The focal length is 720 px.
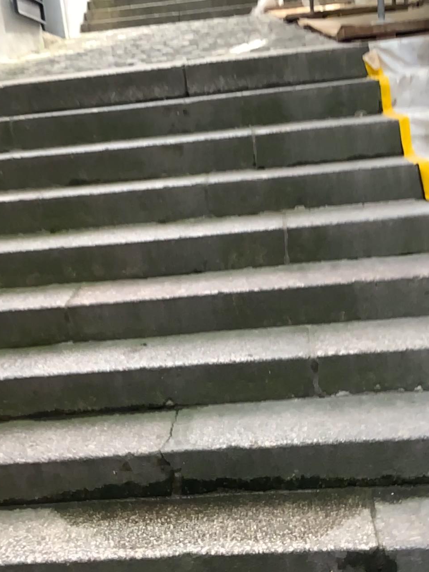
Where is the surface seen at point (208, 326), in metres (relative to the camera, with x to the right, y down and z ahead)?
(-0.02, 0.15, 2.70)

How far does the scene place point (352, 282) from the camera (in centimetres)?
272

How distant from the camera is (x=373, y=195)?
308 cm

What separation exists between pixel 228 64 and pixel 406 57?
35.7 inches

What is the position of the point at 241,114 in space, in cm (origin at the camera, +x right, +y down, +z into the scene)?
(14, -87, 373)

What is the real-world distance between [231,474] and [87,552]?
1.62ft

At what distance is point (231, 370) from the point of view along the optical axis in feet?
8.13

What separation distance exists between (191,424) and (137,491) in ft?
0.90

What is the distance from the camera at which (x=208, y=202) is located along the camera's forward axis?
3.23 meters

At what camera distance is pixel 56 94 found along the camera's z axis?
156 inches

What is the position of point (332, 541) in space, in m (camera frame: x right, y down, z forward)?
(0.33, 0.71, 1.97)

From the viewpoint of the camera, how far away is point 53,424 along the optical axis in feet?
8.07

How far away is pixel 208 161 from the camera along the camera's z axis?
3480mm

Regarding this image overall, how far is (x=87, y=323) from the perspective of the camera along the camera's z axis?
2.77 metres

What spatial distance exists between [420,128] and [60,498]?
232 centimetres

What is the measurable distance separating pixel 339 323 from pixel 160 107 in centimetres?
175

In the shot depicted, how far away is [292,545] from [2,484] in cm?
96

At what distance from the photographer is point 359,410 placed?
2.33 meters
